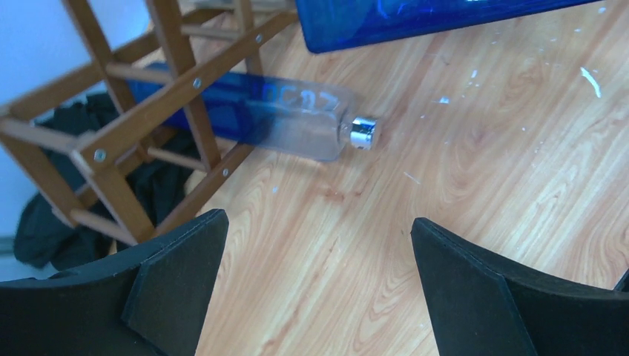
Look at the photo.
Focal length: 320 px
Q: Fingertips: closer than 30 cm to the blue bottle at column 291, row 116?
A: Yep.
